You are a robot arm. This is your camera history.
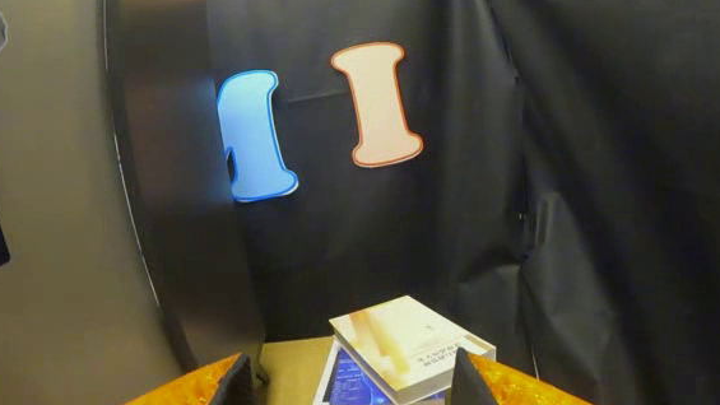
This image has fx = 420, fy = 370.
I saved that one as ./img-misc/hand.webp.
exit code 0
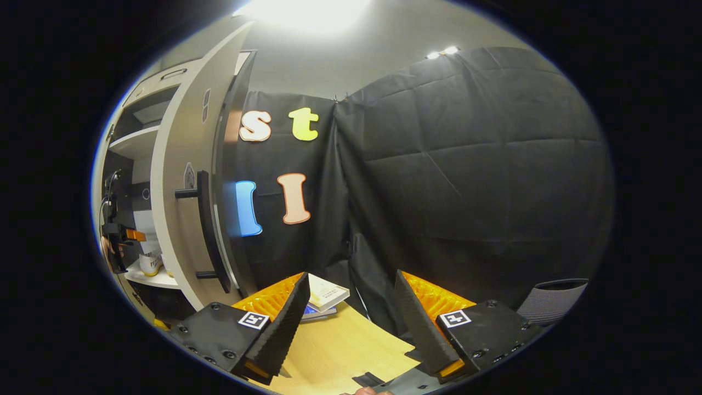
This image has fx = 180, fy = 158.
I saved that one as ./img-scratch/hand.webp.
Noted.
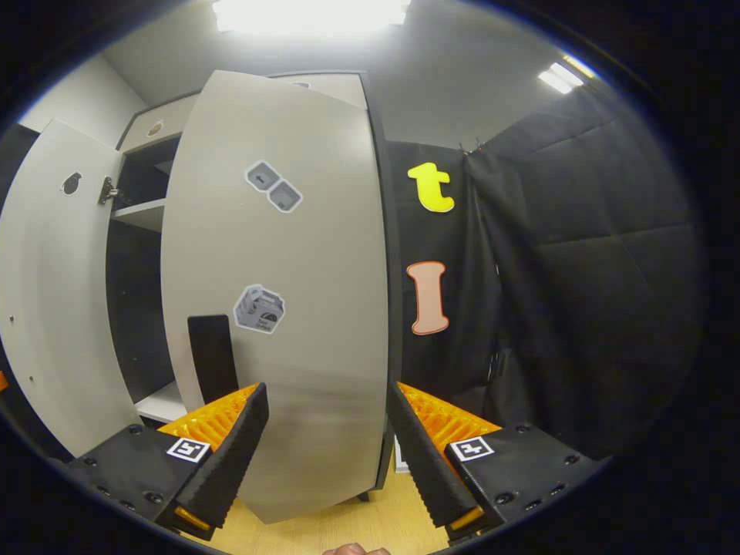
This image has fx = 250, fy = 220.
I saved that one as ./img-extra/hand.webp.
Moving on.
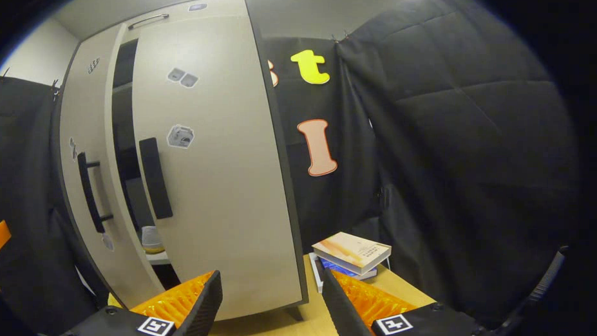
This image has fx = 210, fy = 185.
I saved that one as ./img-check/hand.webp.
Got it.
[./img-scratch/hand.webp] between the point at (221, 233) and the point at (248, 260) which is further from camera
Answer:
point at (248, 260)
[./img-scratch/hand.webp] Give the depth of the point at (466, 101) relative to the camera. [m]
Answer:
0.445
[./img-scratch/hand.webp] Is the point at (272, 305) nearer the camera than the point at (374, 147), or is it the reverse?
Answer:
point at (272, 305)
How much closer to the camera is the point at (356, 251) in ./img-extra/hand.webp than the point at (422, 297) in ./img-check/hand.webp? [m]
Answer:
0.143
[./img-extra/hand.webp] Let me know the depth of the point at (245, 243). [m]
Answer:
0.251
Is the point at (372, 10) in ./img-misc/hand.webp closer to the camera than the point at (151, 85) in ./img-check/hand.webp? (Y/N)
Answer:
N
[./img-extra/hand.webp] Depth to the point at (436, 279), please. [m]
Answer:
0.948
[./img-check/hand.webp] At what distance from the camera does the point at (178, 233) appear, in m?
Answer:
0.277
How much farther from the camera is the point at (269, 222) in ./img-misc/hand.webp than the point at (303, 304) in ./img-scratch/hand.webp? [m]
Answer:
0.738
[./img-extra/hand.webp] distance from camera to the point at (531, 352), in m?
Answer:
0.744
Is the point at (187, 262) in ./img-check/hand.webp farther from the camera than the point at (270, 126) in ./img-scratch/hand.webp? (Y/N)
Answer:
N
